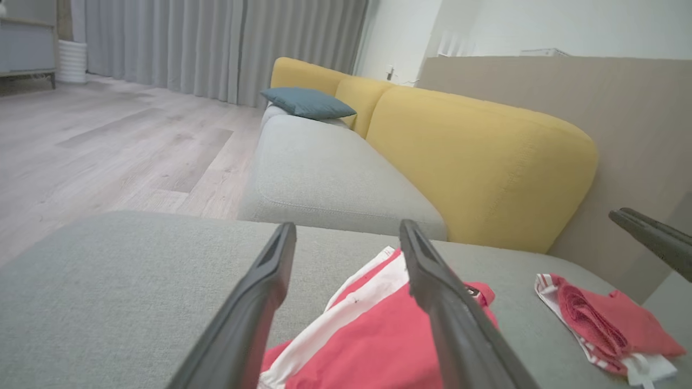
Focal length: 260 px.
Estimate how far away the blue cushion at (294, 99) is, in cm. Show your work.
Physical size: about 65.2 cm
Edge pixels: (261, 93), (356, 112)
Apparent size = sqrt((356 - 261)^2 + (112 - 93)^2) = 97 px
Depth = focal length * physical size / apparent size = 260 * 65.2 / 97 = 174.8 cm
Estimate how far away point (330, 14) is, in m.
3.215
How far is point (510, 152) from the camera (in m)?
0.656
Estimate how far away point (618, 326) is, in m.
0.328
